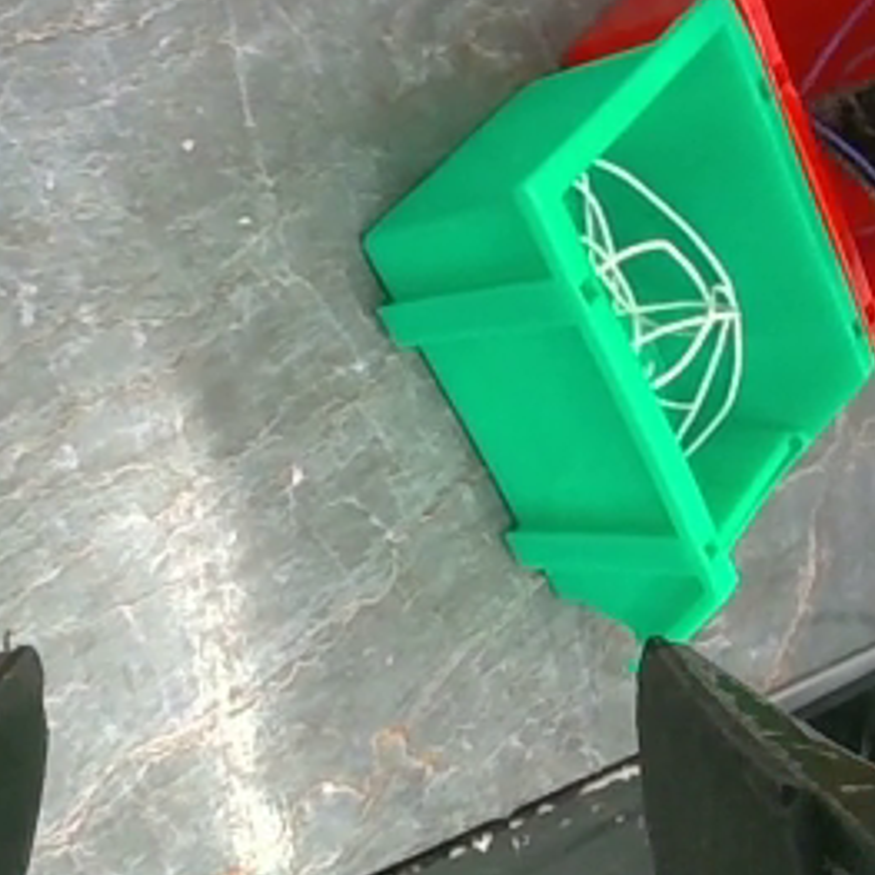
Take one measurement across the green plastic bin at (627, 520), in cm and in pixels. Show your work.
True span: about 13.1 cm
Edge pixels: (470, 434), (829, 245)
Span in pixels = sqrt((829 - 470)^2 + (434 - 245)^2) = 406 px
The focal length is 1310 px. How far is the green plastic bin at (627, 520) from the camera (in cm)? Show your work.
Depth = focal length * true span / span in pixels = 1310 * 13.1 / 406 = 42.3 cm
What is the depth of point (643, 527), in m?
0.39
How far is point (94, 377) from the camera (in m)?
0.34
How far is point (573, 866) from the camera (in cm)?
45.8
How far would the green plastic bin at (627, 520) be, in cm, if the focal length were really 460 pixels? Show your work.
Depth = focal length * true span / span in pixels = 460 * 13.1 / 406 = 14.8 cm
